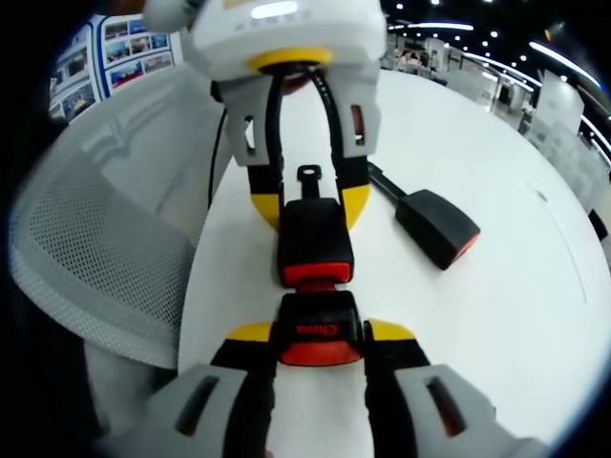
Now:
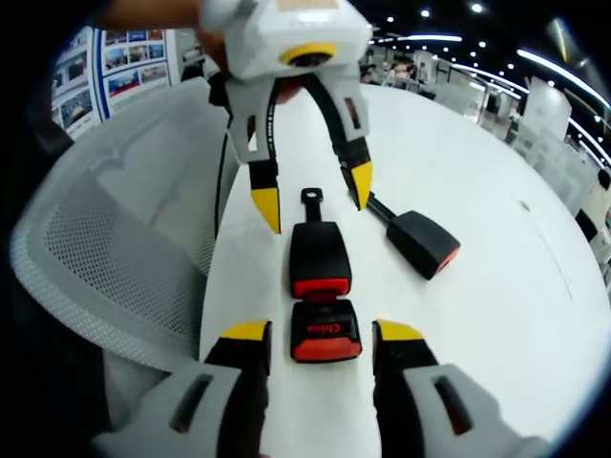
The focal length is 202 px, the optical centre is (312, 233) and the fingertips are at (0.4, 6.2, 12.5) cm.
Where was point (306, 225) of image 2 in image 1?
[302, 203]
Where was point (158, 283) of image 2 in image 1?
[152, 273]
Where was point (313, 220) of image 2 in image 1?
[310, 198]
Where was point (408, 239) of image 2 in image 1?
[420, 221]
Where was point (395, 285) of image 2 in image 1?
[405, 273]
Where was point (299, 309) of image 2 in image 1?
[288, 304]
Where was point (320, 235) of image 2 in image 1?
[317, 214]
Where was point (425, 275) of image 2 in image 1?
[439, 264]
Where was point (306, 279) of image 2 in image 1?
[300, 263]
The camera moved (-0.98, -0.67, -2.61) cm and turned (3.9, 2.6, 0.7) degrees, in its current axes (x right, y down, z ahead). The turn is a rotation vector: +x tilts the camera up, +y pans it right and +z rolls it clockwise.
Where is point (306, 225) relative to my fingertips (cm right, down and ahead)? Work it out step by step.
Same point in image 1: (302, 203)
Lens distortion: small
With the camera's turn undone = (302, 203) rotated by (-3.9, -2.6, -0.7) degrees = (293, 217)
Disparity in x = 293 - 306 = -13 px
Pixels from centre = 293 - 312 = -19 px
Depth = (focal length * move right - pixels from centre * move ahead) / disparity = (202 * (-0.98) - (-19) * (-2.61)) / (-13) = (-197.96 - 49.59) / (-13) = -247.55 / (-13) = 19.0 cm
Right of the camera = (x - centre x) * depth / focal length = (306 - 312) * 19.0 / 202 = -0.6 cm
Down from the camera = (y - centre y) * depth / focal length = (225 - 233) * 19.0 / 202 = -0.8 cm
From the fingertips = (right, down, depth) - fingertips = (-0.6, -0.8, 19.0) - (0.4, 6.2, 12.5) = (-1.0, -7.0, 6.5) cm
Between the fingers? no
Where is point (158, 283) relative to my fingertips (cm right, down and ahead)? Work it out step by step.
Same point in image 1: (152, 273)
Lens distortion: too large to triangulate
Estimated depth ≈ 14.4 cm
Right of the camera ≈ -14.3 cm
Down from the camera ≈ 4.7 cm
From the fingertips = (right, down, depth) - fingertips = (-14.3, 4.7, 14.4) - (0.4, 6.2, 12.5) = (-14.7, -1.5, 1.9) cm
Between the fingers? no
